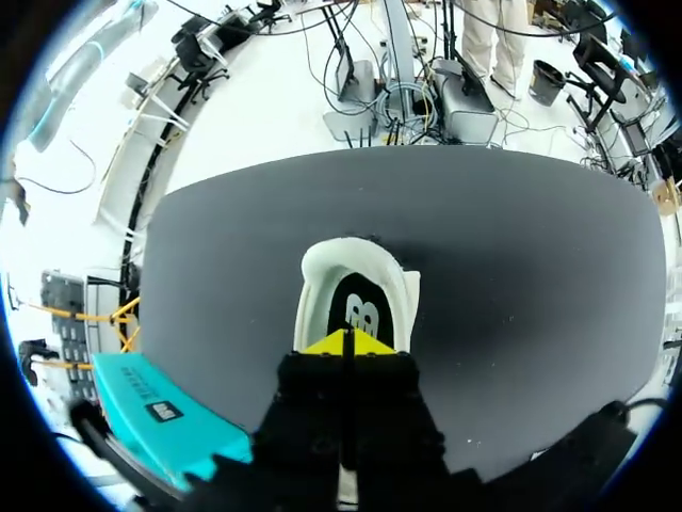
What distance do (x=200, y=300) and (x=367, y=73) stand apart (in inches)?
46.42

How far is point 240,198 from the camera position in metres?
0.30

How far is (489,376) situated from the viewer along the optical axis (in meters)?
0.17

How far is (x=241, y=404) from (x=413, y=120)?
1.16 meters

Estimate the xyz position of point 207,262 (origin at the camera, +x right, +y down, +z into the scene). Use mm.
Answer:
(-215, 19, 301)

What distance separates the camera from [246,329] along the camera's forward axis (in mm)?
257

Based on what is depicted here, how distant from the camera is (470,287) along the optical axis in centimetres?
19.7

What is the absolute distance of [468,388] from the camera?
0.17 metres

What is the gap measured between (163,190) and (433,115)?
8.292 ft

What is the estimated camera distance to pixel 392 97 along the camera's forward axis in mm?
848

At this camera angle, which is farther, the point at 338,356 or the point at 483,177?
the point at 483,177

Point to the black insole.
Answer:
[360, 313]

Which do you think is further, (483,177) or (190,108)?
(190,108)

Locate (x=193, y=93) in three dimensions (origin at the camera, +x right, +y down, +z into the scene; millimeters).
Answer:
(-2210, -2282, 2062)

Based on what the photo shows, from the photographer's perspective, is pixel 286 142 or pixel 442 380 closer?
pixel 442 380

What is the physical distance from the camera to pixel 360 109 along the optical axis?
0.80 metres

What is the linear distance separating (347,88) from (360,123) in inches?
7.79

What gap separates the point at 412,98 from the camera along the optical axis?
2.749ft
